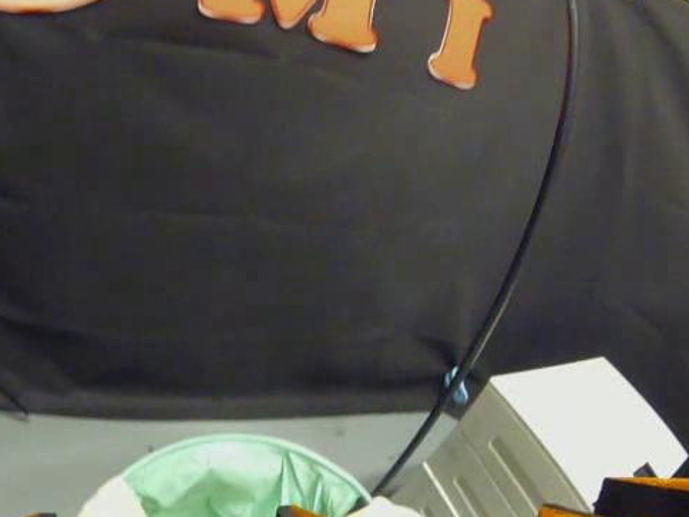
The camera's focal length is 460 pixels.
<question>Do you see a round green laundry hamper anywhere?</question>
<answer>Yes</answer>
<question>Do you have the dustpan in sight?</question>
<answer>No</answer>
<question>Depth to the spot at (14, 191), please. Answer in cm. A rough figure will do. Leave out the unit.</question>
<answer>69</answer>
